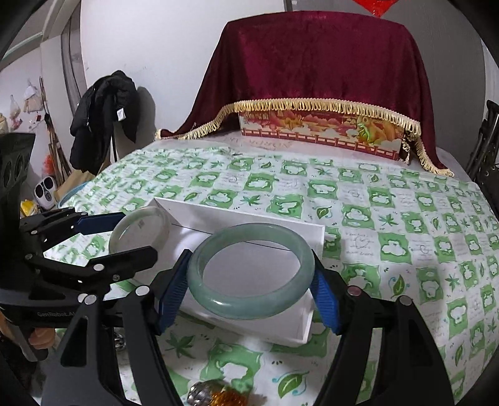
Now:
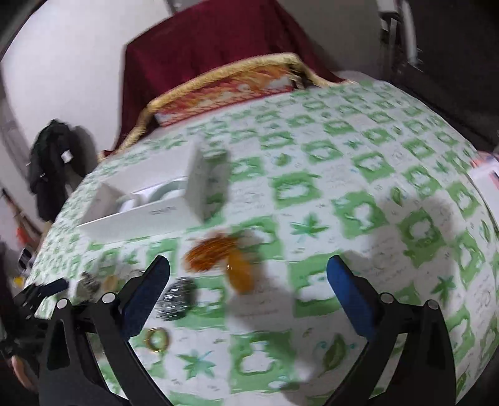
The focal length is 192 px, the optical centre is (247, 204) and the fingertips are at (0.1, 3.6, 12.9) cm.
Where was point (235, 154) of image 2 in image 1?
[351, 249]
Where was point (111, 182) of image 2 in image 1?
[171, 208]
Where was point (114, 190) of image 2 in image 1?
[173, 218]
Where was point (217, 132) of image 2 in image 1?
[323, 191]
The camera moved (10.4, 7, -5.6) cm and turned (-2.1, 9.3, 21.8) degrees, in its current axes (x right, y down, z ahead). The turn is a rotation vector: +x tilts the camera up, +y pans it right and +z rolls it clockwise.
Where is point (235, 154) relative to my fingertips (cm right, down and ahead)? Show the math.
Same point in image 1: (351, 249)
Lens distortion: too large to triangulate
Depth by eye ≈ 25.3 cm
Right of the camera = (x - centre x) × depth / focal length = (235 - 247) × 25.3 / 192 = -1.6 cm
Down from the camera = (y - centre y) × depth / focal length = (154 - 204) × 25.3 / 192 = -6.6 cm
Offset = (right, down, depth) - fingertips = (-1.6, -6.6, 25.3) - (0.1, 3.6, 12.9) = (-1.7, -10.2, 12.4) cm
Between the fingers? no
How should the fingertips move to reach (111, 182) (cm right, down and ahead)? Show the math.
Same point in image 1: (171, 208)
Lens distortion: too large to triangulate
Depth by eye ≈ 25.0 cm
Right of the camera ≈ -21.8 cm
Down from the camera ≈ -3.4 cm
Offset = (right, down, depth) - fingertips = (-21.8, -3.4, 25.0) - (0.1, 3.6, 12.9) = (-21.9, -7.0, 12.1) cm
Between the fingers? no
